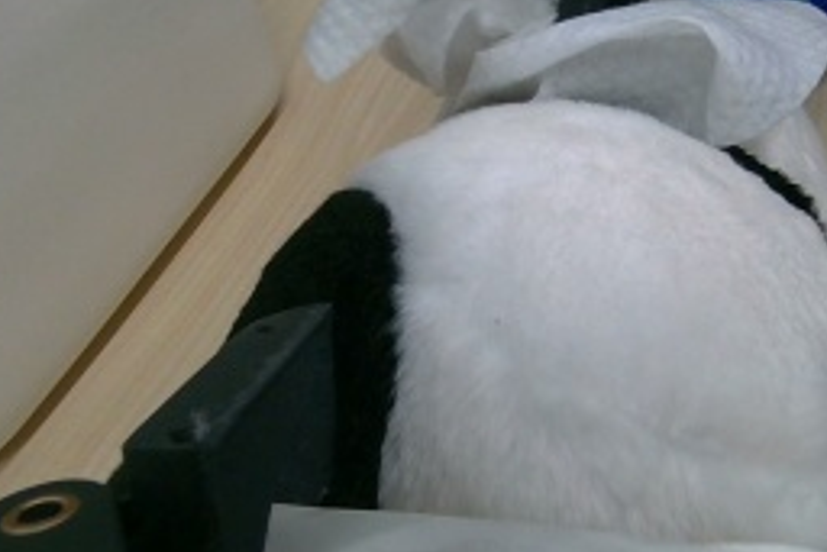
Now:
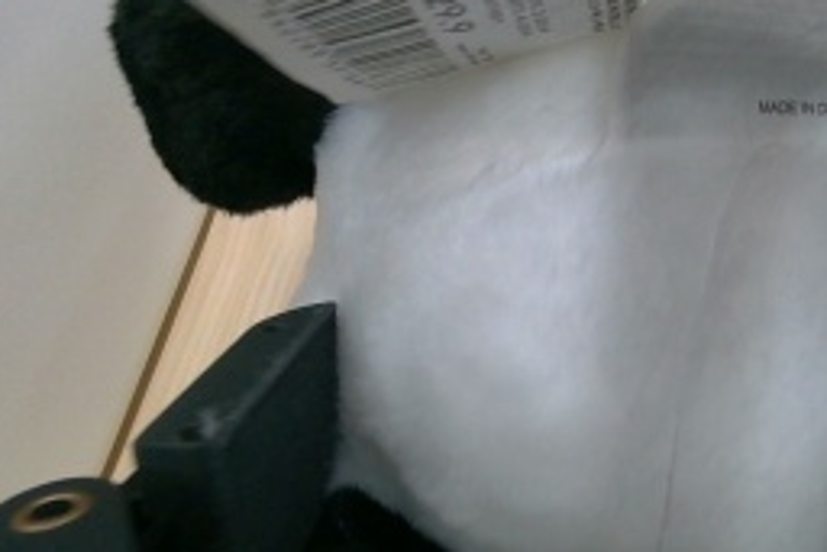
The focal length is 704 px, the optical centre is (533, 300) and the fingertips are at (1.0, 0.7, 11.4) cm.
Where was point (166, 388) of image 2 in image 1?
[191, 264]
